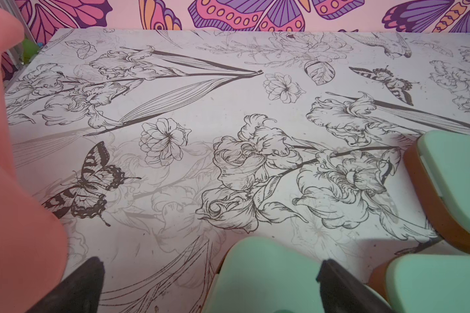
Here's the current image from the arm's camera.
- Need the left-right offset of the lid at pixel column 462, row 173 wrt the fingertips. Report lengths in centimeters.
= right: 21.8
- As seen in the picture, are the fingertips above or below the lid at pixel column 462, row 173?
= below
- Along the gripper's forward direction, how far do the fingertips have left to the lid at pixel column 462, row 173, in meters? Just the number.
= 0.098
